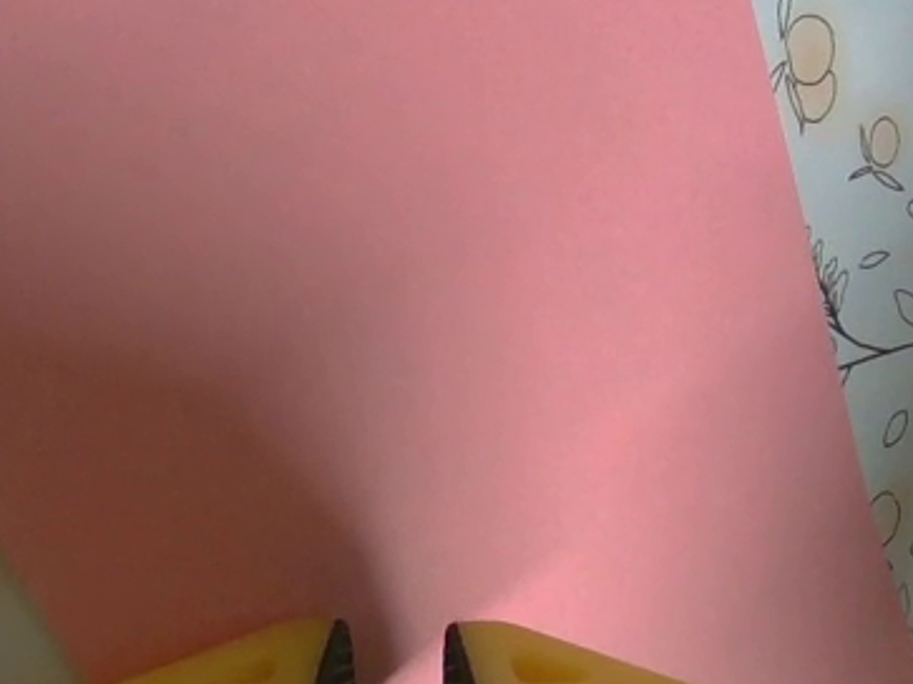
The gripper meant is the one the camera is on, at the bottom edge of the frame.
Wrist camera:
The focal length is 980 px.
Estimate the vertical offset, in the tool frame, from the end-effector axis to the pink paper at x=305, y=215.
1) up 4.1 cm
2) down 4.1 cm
1

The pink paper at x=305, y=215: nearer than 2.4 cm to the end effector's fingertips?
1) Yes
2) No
2

